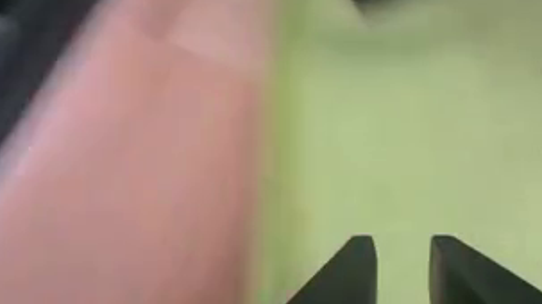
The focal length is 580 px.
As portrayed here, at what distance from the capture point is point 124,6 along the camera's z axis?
0.585 ft

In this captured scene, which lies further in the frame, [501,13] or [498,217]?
[501,13]

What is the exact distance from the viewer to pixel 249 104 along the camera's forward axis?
6.61 inches

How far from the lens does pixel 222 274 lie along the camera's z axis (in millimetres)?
151

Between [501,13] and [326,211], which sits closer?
[326,211]

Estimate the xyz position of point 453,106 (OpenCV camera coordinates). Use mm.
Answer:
(55, -14, 168)

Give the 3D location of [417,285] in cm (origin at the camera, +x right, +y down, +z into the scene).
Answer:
(3.9, 3.5, 15.0)

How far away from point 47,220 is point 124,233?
0.02 m

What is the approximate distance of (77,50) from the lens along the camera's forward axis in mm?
173

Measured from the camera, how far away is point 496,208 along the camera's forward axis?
0.16m

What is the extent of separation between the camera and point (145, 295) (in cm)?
15.0

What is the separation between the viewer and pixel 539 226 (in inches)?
6.10

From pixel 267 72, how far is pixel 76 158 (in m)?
0.06

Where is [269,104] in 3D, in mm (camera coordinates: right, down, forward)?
(0, -14, 168)

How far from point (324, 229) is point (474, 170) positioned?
47 mm

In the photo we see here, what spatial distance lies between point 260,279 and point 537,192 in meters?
0.08

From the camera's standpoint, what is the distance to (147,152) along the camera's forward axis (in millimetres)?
163

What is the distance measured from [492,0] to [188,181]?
0.365ft

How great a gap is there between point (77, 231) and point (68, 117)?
0.03 m

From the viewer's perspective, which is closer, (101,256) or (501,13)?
(101,256)

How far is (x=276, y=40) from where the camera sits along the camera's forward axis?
0.17m
